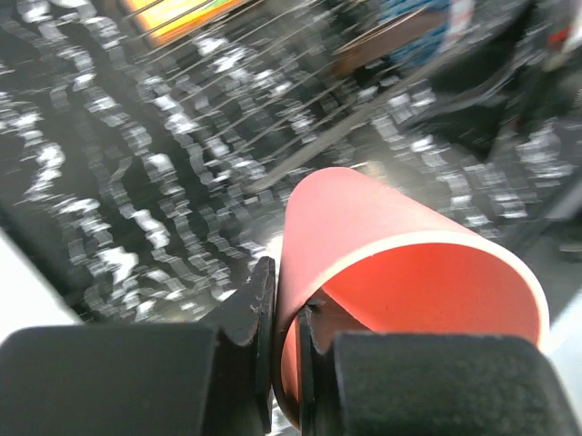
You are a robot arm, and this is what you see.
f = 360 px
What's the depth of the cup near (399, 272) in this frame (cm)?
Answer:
I'd say 18.4 centimeters.
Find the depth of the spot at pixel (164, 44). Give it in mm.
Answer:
It's 463 millimeters away.
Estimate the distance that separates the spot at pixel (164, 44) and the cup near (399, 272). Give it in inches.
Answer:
Approximately 17.4 inches.
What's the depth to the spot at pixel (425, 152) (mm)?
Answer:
It's 519 millimeters away.
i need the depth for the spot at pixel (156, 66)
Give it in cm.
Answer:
About 45.7 centimeters.
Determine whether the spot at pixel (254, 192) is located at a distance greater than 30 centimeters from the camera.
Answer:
Yes
